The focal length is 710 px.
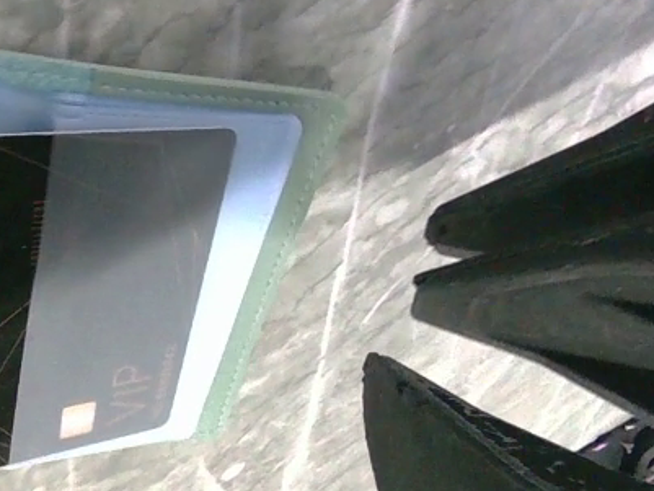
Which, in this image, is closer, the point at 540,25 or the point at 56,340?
the point at 56,340

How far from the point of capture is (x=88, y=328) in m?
0.151

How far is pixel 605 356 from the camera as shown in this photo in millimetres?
155

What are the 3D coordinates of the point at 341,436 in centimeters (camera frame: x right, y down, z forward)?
(0.4, 6.6, 24.7)

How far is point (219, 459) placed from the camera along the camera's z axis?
8.56 inches

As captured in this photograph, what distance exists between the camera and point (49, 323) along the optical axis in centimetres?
14.3

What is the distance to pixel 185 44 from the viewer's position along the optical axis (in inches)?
5.38

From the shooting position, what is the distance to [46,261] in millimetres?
135

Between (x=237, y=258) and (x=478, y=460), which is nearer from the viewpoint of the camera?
(x=478, y=460)

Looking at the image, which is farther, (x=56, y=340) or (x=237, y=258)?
(x=237, y=258)

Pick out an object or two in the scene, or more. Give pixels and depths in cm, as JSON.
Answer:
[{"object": "credit card", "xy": [92, 287], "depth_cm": 14.5}, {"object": "card holder", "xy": [276, 238], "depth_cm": 17.8}]

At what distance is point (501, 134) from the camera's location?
0.663 feet

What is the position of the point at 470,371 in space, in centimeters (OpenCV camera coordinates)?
(5.0, 4.6, 26.7)

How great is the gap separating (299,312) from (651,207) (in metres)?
0.087

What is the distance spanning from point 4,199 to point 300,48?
0.069 meters

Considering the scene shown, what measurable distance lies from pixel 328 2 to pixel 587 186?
0.064m

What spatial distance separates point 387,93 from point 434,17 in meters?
0.019

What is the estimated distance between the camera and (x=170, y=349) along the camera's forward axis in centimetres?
17.2
